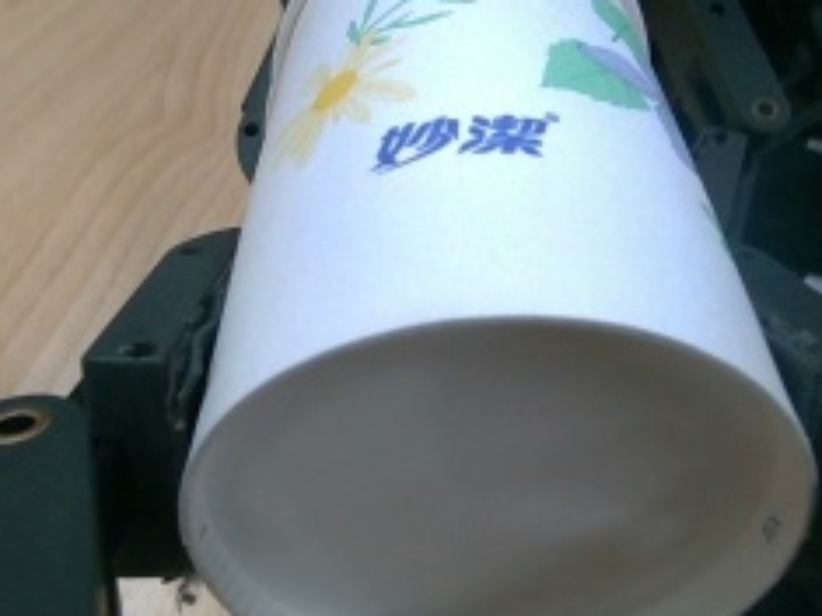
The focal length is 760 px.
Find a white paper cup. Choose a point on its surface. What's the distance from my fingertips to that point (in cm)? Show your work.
Where the fingertips would meet: at (480, 311), depth ≈ 11.2 cm
White paper cup: at (498, 491), depth ≈ 7.4 cm
Ahead = object depth − fingertip depth = 7.4 − 11.2 = -3.8 cm
Right of the fingertips ≈ -0.1 cm
Down from the fingertips ≈ 1.7 cm
Total distance = √(ahead² + right² + down²) = √((-3.8)² + (-0.1)² + 1.7²) = 4.2 cm
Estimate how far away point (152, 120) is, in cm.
33.0
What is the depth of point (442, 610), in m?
0.084
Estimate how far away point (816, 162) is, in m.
0.412
